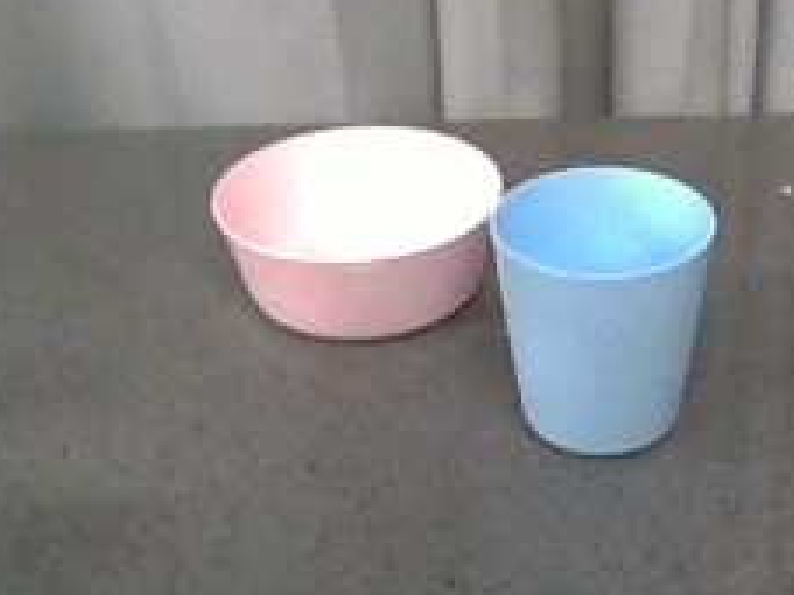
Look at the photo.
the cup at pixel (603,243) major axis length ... 4 inches.
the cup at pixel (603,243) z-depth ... 20 inches.
